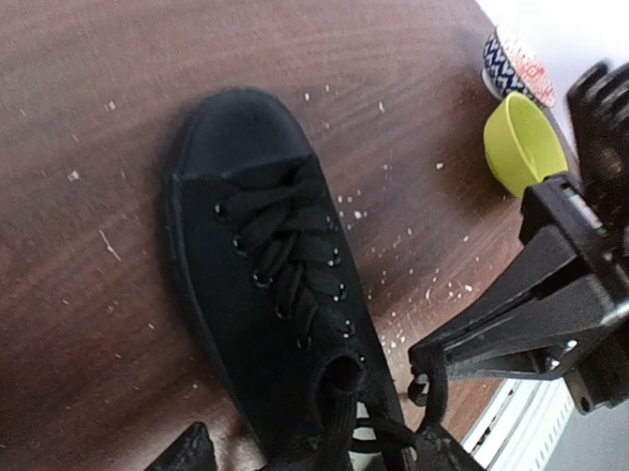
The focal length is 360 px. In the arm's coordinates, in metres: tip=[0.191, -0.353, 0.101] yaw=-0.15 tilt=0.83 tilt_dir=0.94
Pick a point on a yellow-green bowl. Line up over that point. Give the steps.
Yellow-green bowl: pixel (515, 157)
Where the gripper would land: (254, 415)
Offset right in the picture ≈ 0.214 m
Offset up in the picture ≈ 0.184 m
Picture right, in the arm's axes = (cos(yaw), sin(yaw)) = (cos(-0.15), sin(-0.15)) = (0.989, -0.149)
Picture up, in the arm's axes = (-sin(yaw), cos(yaw)) = (0.149, 0.989)
Move = offset right × picture right + offset up × picture up = 0.214 × (0.989, -0.149) + 0.184 × (0.149, 0.989) = (0.239, 0.150) m
Goal = tip + move = (0.191, -0.353) + (0.239, 0.150) = (0.430, -0.203) m
Distance to move = √(0.239² + 0.150²) = 0.282 m
Lined up before the move (within 0.02 m)? 0.282 ≥ 0.02, so no
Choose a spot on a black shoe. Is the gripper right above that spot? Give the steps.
Black shoe: pixel (268, 283)
Where the gripper would land: (254, 415)
Offset right in the picture ≈ 0.002 m
Offset up in the picture ≈ 0.057 m
Picture right, in the arm's axes = (cos(yaw), sin(yaw)) = (cos(-0.15), sin(-0.15)) = (0.989, -0.149)
Picture up, in the arm's axes = (-sin(yaw), cos(yaw)) = (0.149, 0.989)
Move = offset right × picture right + offset up × picture up = 0.002 × (0.989, -0.149) + 0.057 × (0.149, 0.989) = (0.010, 0.056) m
Goal = tip + move = (0.191, -0.353) + (0.010, 0.056) = (0.201, -0.297) m
Distance to move = √(0.010² + 0.056²) = 0.057 m
Lined up (within 0.02 m)? 0.057 ≥ 0.02, so no
